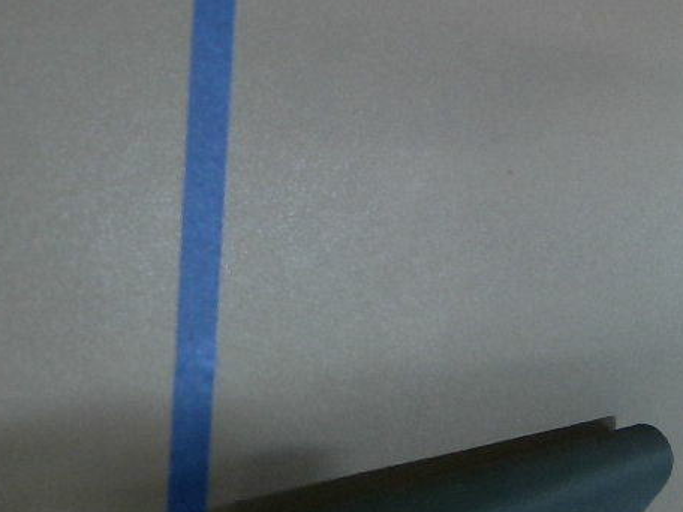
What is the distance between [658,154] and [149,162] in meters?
0.21

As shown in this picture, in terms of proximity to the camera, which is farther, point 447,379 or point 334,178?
point 447,379

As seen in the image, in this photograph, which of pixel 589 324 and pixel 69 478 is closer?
pixel 69 478

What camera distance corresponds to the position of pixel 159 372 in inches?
6.41

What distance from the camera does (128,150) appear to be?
0.15 m

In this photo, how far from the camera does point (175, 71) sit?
0.16 m

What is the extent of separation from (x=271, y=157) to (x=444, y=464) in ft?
0.39

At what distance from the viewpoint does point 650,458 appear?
0.27 m

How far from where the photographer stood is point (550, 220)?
23.7 centimetres

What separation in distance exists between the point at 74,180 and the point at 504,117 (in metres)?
0.13

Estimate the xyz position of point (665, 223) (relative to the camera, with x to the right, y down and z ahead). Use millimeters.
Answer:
(134, -13, 280)

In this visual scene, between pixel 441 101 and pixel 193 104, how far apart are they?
0.252 ft

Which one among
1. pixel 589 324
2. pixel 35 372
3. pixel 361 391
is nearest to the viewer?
pixel 35 372

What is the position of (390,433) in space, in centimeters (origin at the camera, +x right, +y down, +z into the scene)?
(1.5, 5.3, 20.8)

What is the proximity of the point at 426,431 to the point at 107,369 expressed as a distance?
0.10 meters

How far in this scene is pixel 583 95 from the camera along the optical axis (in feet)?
0.78

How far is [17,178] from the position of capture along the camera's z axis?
0.460ft

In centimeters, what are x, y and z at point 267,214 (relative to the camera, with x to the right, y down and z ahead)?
(-1.9, -1.0, 17.4)

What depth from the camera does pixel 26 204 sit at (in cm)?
14.2

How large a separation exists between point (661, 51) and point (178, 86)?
19.7 cm

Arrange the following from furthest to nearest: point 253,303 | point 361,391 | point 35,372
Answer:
point 361,391 > point 253,303 > point 35,372

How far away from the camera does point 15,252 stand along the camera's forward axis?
0.14 m

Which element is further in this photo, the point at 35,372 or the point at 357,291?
the point at 357,291
